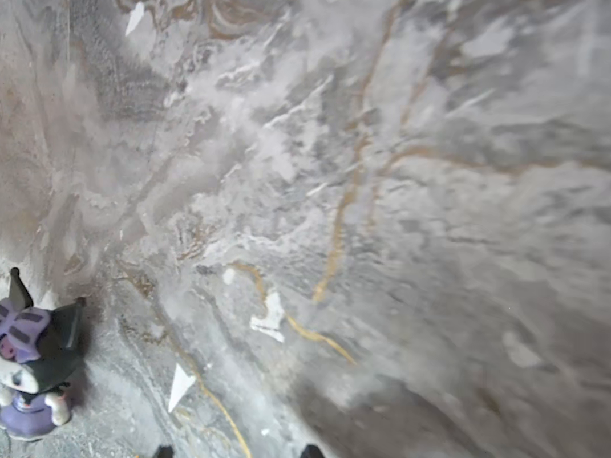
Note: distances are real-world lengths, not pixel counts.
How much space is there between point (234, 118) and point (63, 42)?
0.115 m

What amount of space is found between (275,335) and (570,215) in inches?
2.92

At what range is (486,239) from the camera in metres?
0.089

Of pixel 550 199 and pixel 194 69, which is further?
pixel 194 69

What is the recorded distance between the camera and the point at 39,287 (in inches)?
7.22

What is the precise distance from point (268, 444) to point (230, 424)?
0.016 meters

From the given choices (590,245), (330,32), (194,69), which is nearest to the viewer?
(590,245)

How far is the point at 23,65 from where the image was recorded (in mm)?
190

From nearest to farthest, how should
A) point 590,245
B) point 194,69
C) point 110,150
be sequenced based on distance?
point 590,245 → point 194,69 → point 110,150

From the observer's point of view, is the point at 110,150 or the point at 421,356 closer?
the point at 421,356

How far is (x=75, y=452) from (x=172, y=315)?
0.102 metres

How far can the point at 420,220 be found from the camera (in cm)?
9.5

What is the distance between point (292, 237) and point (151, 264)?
6.4 cm

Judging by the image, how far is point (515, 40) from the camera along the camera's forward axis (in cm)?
8.7

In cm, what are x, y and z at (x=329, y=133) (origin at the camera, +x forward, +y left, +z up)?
(10.6, -0.5, 2.3)

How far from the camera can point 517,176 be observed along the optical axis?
87 millimetres

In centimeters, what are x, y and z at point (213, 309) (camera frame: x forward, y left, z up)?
(12.5, 3.2, -2.6)

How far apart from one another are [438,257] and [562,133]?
31 millimetres

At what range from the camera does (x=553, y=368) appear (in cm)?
8.4

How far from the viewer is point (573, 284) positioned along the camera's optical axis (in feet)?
0.271

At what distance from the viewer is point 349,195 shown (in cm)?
10.3

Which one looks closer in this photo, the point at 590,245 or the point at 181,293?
the point at 590,245

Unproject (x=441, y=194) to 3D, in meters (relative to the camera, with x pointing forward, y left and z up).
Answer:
(0.093, -0.029, 0.007)
